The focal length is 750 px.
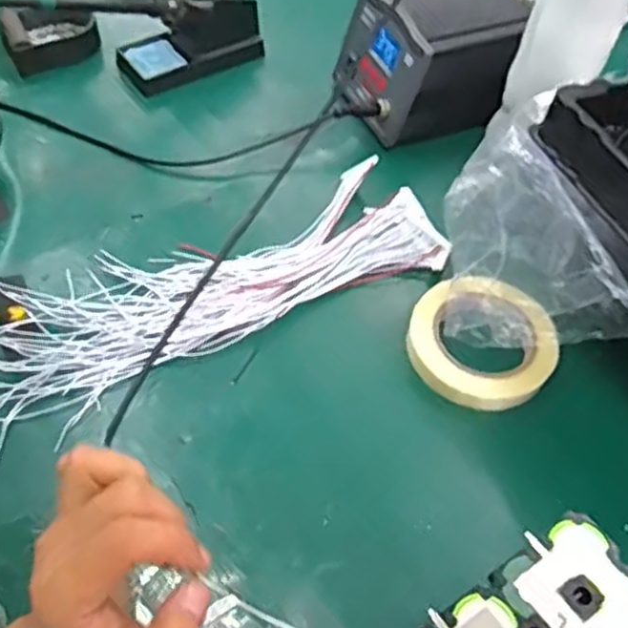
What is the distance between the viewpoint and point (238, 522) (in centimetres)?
52.2

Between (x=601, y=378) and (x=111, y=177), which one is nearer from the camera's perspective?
(x=601, y=378)

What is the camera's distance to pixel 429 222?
0.695 metres

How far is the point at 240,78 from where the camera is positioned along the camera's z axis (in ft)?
2.809

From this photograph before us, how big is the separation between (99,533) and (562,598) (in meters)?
0.230

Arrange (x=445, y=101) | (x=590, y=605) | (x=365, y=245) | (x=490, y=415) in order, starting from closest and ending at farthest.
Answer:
(x=590, y=605) → (x=490, y=415) → (x=365, y=245) → (x=445, y=101)

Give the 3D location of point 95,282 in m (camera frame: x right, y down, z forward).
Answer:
(-0.185, -0.026, 0.628)

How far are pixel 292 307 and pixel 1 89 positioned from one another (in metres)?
0.421

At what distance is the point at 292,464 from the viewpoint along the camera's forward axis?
55.6cm

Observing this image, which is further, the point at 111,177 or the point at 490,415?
the point at 111,177

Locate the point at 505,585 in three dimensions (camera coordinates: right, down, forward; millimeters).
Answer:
(96, 137, 373)

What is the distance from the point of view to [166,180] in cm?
71.8

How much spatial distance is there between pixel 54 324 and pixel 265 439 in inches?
7.75

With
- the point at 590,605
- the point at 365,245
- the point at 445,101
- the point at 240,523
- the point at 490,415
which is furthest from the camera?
the point at 445,101

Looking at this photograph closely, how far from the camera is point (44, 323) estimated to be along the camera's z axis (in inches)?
23.48

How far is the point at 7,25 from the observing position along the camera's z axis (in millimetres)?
821

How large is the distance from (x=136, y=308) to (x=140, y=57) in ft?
1.078

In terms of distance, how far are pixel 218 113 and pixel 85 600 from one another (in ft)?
2.212

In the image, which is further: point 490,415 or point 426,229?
point 426,229

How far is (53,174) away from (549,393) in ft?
1.618

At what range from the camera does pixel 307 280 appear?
0.636m

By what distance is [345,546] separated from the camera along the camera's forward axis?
1.694 feet

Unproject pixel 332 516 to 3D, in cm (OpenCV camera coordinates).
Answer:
(1.3, 14.7, 53.1)
